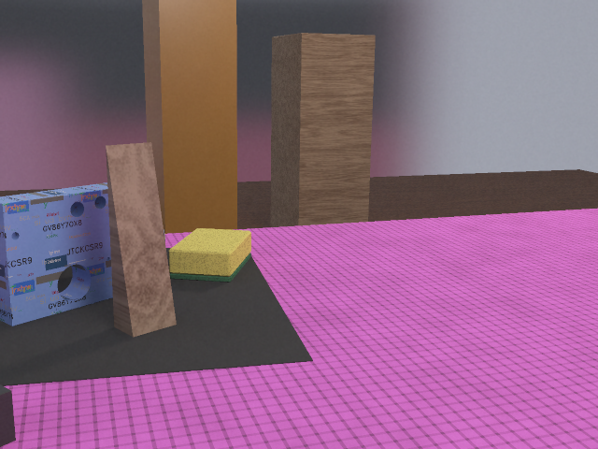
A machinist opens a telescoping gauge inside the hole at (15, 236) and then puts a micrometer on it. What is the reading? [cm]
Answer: 0.7
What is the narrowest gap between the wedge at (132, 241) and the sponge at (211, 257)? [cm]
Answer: 11.4
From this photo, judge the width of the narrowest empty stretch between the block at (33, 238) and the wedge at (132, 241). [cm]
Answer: 7.0
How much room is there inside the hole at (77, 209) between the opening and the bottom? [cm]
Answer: 1.6
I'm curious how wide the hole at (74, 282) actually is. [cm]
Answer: 3.7
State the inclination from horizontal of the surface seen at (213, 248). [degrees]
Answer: 2
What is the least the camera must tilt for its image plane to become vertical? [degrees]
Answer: 13
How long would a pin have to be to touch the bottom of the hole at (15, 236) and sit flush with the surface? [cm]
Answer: 0.7
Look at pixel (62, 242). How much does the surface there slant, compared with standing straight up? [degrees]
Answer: 0
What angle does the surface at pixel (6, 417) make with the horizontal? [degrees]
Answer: 90
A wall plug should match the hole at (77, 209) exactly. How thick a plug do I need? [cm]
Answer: 1.5
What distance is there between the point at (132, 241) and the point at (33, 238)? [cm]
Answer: 9.9
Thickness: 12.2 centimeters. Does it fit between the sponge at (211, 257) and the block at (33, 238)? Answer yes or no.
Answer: No
